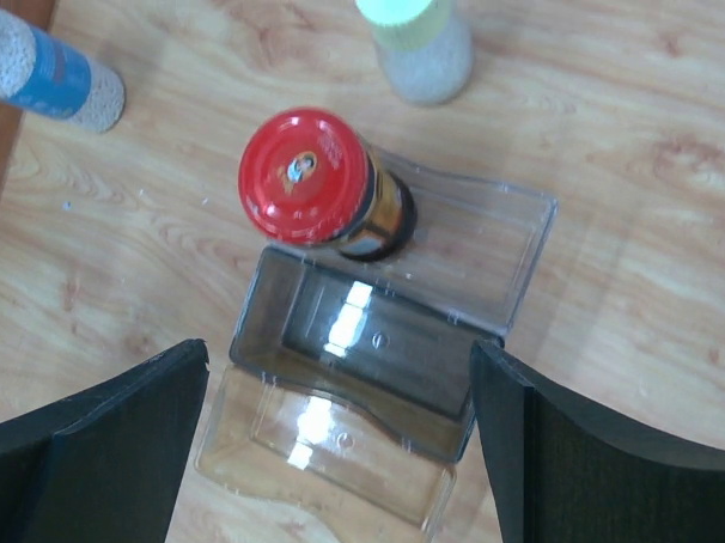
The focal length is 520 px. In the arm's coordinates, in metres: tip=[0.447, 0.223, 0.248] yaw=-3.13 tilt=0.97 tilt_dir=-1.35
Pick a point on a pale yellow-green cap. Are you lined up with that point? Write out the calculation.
Pale yellow-green cap: at (401, 29)
Going straight down, the gripper lands at: (441, 335)
Error right in the picture ≈ -0.004 m
Error up in the picture ≈ 0.162 m
Picture right, in the arm's axes = (cos(yaw), sin(yaw)) = (cos(-3.13), sin(-3.13)) = (-1.000, -0.012)
Picture up, in the arm's axes = (-sin(yaw), cos(yaw)) = (0.012, -1.000)
Move = error right × picture right + error up × picture up = -0.004 × (-1.000, -0.012) + 0.162 × (0.012, -1.000) = (0.006, -0.162) m
Goal = tip + move = (0.447, 0.223) + (0.006, -0.162) = (0.453, 0.061) m
Length of the move = √(0.006² + (-0.162)²) = 0.162 m
Lined up (within 0.02 m)? 0.162 ≥ 0.02, so no
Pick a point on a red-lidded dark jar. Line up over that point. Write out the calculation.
Red-lidded dark jar: at (321, 196)
Going straight down, the gripper lands at: (441, 335)
Error right in the picture ≈ -0.035 m
Error up in the picture ≈ 0.066 m
Picture right, in the arm's axes = (cos(yaw), sin(yaw)) = (cos(-3.13), sin(-3.13)) = (-1.000, -0.012)
Picture up, in the arm's axes = (-sin(yaw), cos(yaw)) = (0.012, -1.000)
Move = error right × picture right + error up × picture up = -0.035 × (-1.000, -0.012) + 0.066 × (0.012, -1.000) = (0.036, -0.066) m
Goal = tip + move = (0.447, 0.223) + (0.036, -0.066) = (0.483, 0.157) m
Length of the move = √(0.036² + (-0.066)²) = 0.075 m
Lined up before moving (within 0.02 m)? 0.075 ≥ 0.02, so no
